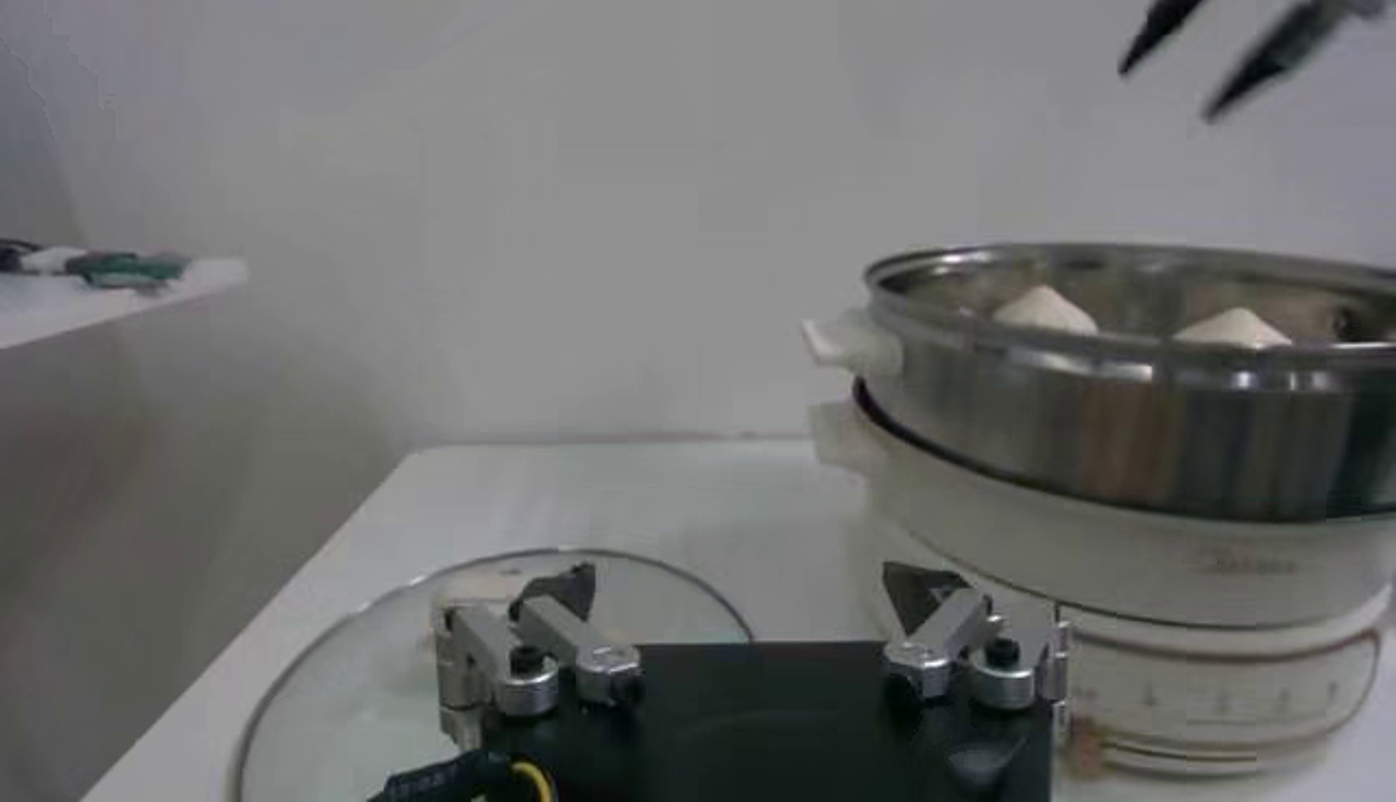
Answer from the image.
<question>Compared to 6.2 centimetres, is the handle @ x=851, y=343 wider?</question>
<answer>no</answer>
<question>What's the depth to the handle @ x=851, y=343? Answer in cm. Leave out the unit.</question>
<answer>37.9</answer>
